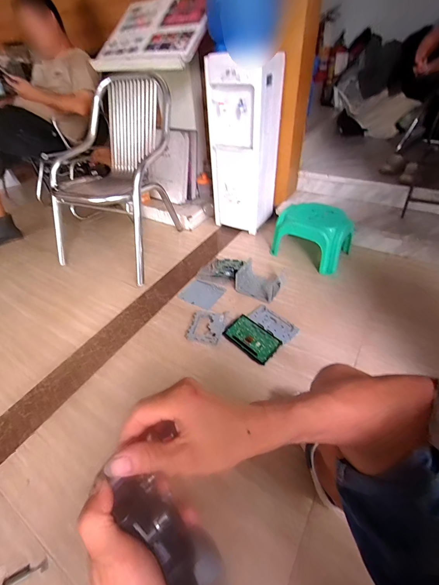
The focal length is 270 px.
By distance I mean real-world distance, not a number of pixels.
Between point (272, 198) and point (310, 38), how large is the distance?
2.097ft

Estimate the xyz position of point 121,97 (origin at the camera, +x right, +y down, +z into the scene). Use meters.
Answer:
(-0.463, -0.919, 1.275)

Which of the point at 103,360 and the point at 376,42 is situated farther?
the point at 376,42

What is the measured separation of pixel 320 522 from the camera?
0.637 meters

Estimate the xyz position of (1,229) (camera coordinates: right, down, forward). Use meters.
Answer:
(-1.288, -0.373, 1.603)

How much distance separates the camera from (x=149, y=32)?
118.4 cm

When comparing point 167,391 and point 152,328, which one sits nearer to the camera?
point 167,391

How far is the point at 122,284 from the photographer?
4.276 ft

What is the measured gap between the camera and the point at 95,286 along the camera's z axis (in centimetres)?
132.9

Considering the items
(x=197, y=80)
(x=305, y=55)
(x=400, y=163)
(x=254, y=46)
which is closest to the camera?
(x=254, y=46)

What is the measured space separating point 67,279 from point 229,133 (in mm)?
1059

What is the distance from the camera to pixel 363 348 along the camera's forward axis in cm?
100.0

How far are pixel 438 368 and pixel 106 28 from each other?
2323 millimetres

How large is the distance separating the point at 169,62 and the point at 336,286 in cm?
119.3

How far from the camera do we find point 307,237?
4.006 ft

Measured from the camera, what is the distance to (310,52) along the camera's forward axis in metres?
1.079

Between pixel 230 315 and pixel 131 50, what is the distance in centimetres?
127.1

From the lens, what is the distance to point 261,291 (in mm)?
1208

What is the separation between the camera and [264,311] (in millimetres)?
1117

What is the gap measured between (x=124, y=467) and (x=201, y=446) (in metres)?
0.062

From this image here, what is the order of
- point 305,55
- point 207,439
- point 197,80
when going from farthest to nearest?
point 197,80 > point 305,55 > point 207,439

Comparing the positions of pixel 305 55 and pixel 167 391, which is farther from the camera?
pixel 305 55

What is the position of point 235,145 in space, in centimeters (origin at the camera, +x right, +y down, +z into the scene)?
(7.4, -67.9, 124.7)
